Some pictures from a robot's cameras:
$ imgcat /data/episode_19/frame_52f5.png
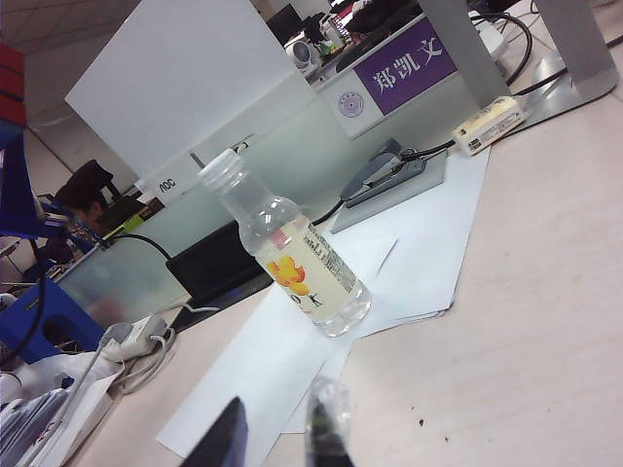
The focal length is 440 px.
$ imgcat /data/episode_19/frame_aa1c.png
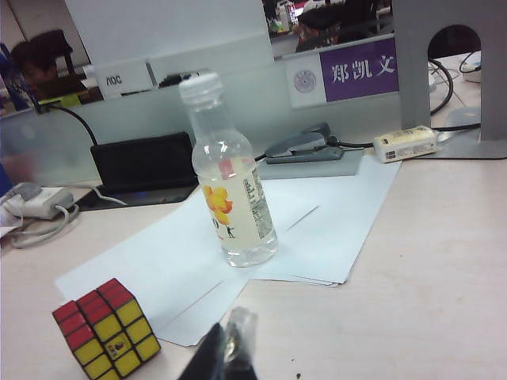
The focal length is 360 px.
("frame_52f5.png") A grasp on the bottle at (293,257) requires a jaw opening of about 6 cm.
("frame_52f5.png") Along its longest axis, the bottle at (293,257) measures 20 cm.
